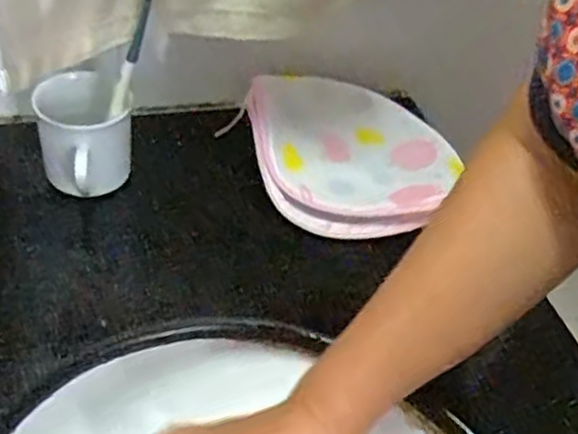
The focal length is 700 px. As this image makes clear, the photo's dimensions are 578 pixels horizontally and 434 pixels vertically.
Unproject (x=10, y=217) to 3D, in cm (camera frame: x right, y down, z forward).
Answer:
(-22.5, 0.0, 54.9)

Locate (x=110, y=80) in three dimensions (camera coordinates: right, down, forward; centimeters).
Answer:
(-15.3, -11.7, 59.9)

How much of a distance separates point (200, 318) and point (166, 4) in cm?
22.3

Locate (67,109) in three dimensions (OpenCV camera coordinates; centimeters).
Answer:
(-19.0, -9.2, 59.7)

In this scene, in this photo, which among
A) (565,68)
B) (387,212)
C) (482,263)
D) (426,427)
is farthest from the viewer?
(387,212)

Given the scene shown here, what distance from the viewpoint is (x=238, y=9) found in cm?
50.1

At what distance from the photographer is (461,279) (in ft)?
1.393

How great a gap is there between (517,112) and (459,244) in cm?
8.0

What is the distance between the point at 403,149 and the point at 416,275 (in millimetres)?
252

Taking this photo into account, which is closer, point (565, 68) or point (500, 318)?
point (565, 68)

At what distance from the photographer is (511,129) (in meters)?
0.422

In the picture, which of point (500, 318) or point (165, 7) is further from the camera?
point (165, 7)

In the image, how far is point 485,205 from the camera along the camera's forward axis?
16.65 inches

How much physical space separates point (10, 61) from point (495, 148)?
0.299 meters

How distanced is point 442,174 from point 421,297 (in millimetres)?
218

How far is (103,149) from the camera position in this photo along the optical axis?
546 millimetres

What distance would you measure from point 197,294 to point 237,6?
210 millimetres

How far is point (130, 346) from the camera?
48.5cm

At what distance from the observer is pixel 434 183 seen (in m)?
0.598

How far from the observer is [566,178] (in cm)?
41.4

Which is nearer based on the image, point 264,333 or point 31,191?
point 264,333

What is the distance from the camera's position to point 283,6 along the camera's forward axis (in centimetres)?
49.2

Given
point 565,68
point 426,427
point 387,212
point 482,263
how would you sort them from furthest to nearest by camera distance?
point 387,212
point 426,427
point 482,263
point 565,68
